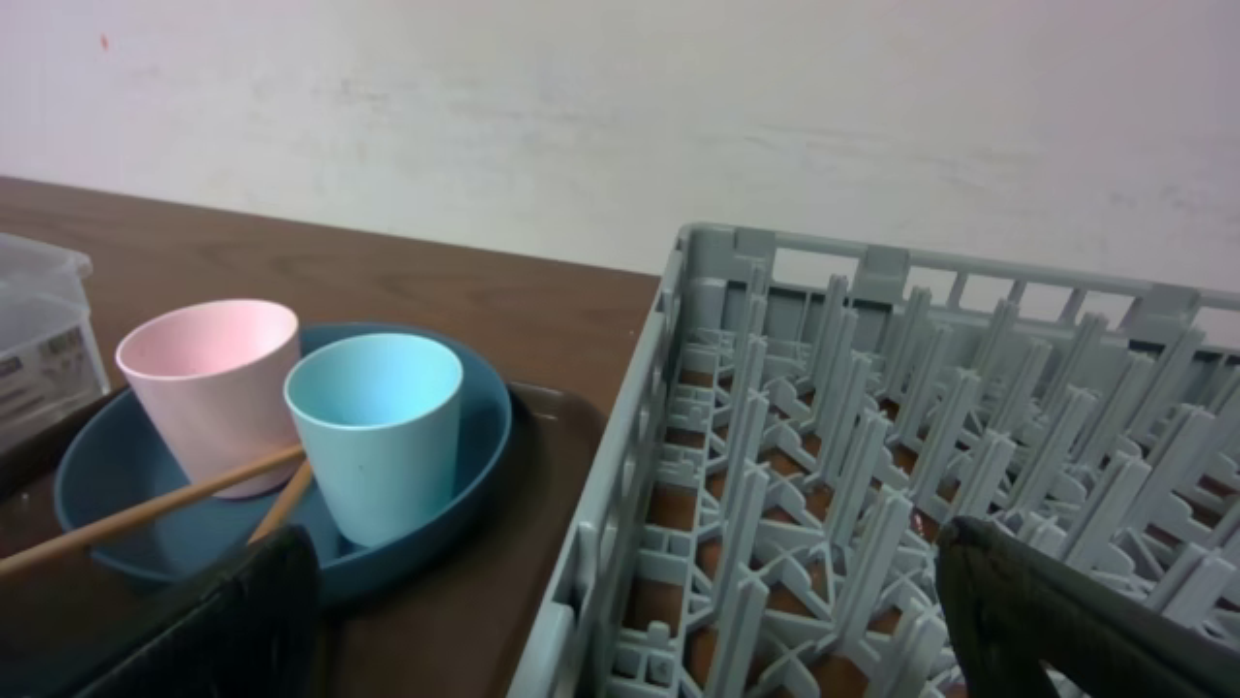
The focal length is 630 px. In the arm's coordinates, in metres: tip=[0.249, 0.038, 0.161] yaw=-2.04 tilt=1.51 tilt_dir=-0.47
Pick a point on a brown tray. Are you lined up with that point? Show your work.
Brown tray: pixel (429, 640)
Going straight down, the gripper lands: below the picture
Gap right in the picture ≈ -0.072 m
Gap up in the picture ≈ 0.109 m
Picture right, in the arm's axes = (cos(yaw), sin(yaw)) = (cos(-2.04), sin(-2.04)) = (-0.452, -0.892)
Picture up, in the arm's axes = (-sin(yaw), cos(yaw)) = (0.892, -0.452)
Move = gap right · picture right + gap up · picture up = -0.072 · (-0.452, -0.892) + 0.109 · (0.892, -0.452) = (0.130, 0.015) m
Goal = tip + move = (0.249, 0.038) + (0.130, 0.015) = (0.379, 0.053) m
Length of the move = √(0.130² + 0.015²) = 0.131 m
Lined up (within 0.02 m)? 0.131 ≥ 0.02, so no
